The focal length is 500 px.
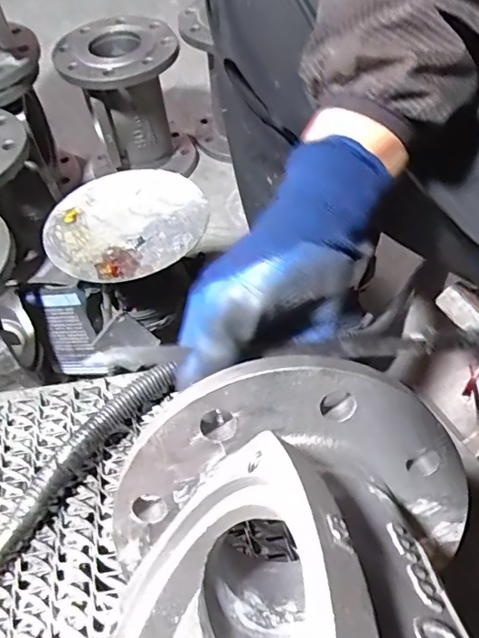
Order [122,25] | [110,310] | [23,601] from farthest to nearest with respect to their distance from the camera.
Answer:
[122,25] → [110,310] → [23,601]

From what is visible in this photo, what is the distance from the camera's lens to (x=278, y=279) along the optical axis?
26.1 cm

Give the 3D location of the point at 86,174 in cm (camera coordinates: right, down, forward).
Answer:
(-29.5, -27.7, 96.7)

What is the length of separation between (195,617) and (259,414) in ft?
0.330

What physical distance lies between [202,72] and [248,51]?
76.7 centimetres

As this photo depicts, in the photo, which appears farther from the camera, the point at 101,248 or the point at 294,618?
the point at 101,248

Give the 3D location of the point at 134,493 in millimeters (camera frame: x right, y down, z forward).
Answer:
(-55, 91, 262)

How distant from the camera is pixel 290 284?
0.264m

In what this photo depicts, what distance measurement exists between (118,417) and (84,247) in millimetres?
188

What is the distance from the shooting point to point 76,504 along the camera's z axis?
15.38 inches

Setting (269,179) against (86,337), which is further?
(86,337)

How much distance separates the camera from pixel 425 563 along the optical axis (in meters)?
0.207

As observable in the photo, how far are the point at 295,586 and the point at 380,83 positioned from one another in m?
0.286

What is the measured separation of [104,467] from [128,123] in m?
0.653

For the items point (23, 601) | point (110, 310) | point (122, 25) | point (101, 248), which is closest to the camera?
point (23, 601)

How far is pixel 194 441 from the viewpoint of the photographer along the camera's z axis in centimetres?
25.4

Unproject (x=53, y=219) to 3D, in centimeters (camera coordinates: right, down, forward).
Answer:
(-19.6, -10.6, 53.1)

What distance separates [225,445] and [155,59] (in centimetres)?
69.8

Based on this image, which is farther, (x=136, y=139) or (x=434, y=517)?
(x=136, y=139)

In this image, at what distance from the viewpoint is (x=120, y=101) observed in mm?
785

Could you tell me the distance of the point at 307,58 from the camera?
301 millimetres

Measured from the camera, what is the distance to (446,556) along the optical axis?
294mm

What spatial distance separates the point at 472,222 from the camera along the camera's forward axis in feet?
1.144
